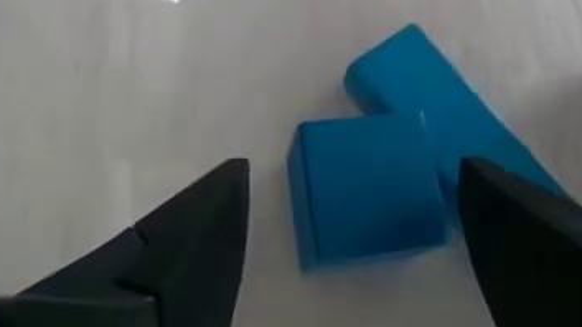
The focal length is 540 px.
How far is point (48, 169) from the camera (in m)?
0.132
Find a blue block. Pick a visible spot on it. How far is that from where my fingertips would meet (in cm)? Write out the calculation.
Where the fingertips would meet: pixel (368, 187), depth ≈ 10.9 cm
Blue block: pixel (365, 190), depth ≈ 11.2 cm
Forward = object depth - fingertip depth = 11.2 - 10.9 = 0.3 cm
Right of the fingertips ≈ 0.0 cm
Down from the fingertips ≈ 0.1 cm
Distance = sqrt(forward^2 + right^2 + down^2) = sqrt(0.3^2 + 0.0^2 + 0.1^2) = 0.3 cm
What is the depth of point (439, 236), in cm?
11.1
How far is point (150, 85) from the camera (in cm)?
14.4
